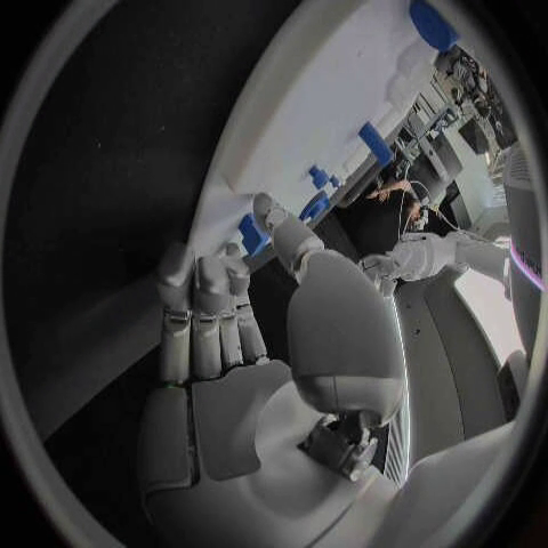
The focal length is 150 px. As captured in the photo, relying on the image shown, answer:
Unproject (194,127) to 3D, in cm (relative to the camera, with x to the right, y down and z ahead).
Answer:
(-3.1, -4.9, 4.9)

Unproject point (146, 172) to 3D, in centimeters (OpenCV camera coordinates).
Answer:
(-5.1, -3.4, 4.7)

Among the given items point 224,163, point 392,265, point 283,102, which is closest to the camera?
point 283,102

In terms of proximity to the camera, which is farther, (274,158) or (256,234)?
(256,234)

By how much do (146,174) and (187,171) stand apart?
21 mm

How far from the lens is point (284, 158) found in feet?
0.251

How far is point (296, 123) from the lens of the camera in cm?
5.7

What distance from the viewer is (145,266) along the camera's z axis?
8.7 centimetres

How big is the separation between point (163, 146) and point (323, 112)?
0.077 m

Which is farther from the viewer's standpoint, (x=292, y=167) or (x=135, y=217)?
(x=292, y=167)

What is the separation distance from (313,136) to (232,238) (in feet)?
0.331

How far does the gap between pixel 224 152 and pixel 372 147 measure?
144mm

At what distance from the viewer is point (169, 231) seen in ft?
0.275

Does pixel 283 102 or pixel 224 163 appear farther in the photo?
pixel 224 163

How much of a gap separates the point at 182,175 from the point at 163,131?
23mm

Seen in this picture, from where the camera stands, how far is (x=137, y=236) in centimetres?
6.5

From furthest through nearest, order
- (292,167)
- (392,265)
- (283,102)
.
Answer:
(392,265) > (292,167) > (283,102)

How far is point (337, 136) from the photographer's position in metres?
0.094

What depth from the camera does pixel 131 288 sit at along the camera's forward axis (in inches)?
3.45

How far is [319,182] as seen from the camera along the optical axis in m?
0.111

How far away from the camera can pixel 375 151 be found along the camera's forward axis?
11.3 centimetres

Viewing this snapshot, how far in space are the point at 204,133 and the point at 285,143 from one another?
3.9 cm

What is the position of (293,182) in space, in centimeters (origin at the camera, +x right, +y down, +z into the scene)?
(2.0, -6.0, 11.6)
